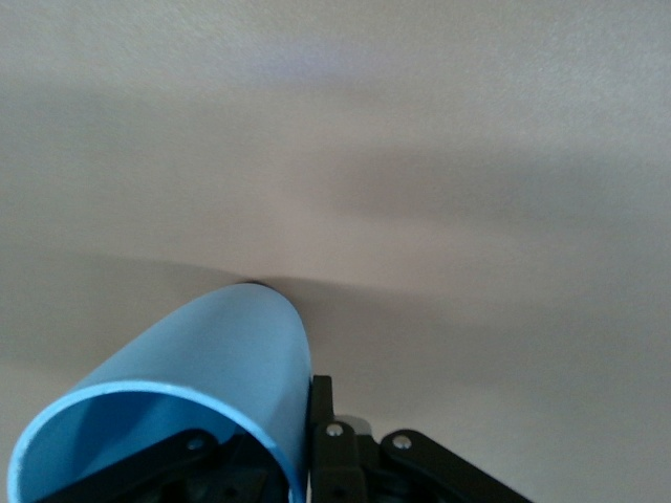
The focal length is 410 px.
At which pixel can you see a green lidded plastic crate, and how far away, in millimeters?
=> Not found
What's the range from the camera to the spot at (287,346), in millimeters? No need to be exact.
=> 147 mm
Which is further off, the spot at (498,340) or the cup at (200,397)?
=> The spot at (498,340)
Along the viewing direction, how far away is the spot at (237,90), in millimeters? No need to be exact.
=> 170 mm
